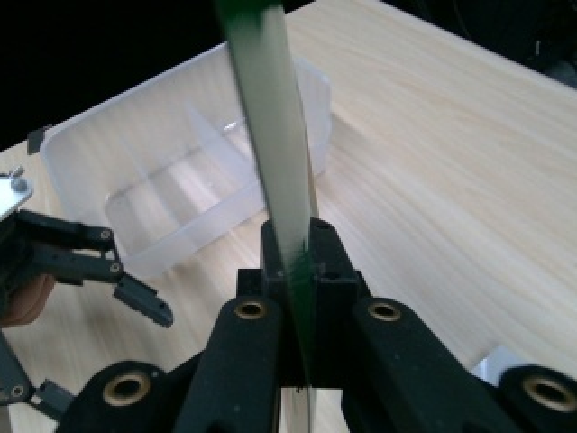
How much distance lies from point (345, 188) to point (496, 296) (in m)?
0.15

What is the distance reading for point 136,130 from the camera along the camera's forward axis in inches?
15.06

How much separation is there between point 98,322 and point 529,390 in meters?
0.34

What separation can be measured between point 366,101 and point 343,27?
0.545 ft

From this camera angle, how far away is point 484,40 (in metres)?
1.39

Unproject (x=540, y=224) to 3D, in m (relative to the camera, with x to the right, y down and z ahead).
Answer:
(0.207, 0.007, 0.341)

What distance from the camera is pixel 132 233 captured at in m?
0.38

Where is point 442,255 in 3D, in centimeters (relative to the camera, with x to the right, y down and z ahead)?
(12.5, 3.2, 33.2)

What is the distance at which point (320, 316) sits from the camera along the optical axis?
0.250 feet

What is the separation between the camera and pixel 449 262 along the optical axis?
0.33 m

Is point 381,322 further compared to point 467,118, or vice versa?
point 467,118

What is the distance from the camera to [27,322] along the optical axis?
251 mm

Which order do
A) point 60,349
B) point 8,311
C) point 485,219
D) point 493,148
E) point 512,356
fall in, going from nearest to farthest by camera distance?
point 8,311 < point 512,356 < point 60,349 < point 485,219 < point 493,148

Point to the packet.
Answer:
[271,154]

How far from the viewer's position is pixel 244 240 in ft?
1.18

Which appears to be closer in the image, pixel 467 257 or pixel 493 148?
pixel 467 257

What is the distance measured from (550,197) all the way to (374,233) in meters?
0.15

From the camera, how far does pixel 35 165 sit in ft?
1.48
